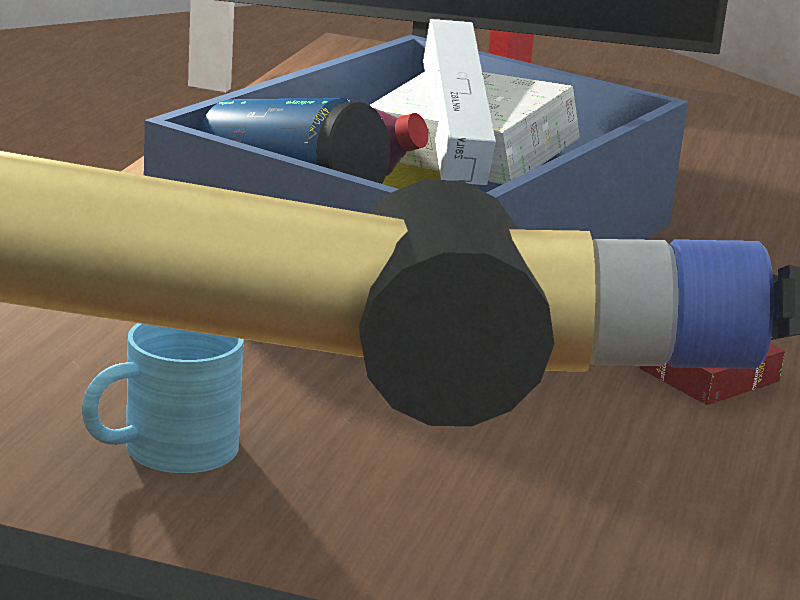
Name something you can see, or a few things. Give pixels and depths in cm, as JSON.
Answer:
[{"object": "box", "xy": [459, 102], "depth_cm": 144.4}]

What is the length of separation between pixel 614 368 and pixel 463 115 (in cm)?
27.7

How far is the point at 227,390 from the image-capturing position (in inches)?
42.50

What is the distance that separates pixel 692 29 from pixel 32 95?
2.735 meters

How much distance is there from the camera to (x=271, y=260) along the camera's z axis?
0.790 metres

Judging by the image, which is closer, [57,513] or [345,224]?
[345,224]

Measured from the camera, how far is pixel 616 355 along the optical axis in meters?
0.826

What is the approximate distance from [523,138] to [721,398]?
0.315 metres

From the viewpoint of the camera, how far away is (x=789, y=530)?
42.52 inches

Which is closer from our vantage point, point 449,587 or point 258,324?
point 258,324

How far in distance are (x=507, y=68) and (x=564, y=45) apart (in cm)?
347.9

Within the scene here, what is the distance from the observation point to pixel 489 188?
1627mm

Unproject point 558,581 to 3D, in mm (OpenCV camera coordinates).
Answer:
(94, 167, 1004)

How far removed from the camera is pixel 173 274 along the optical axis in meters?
0.782

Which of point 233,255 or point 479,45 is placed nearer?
point 233,255

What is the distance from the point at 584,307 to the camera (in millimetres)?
809

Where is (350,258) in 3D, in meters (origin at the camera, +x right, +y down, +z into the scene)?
(-0.023, -0.020, 0.800)

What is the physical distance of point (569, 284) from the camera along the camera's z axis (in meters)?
0.810
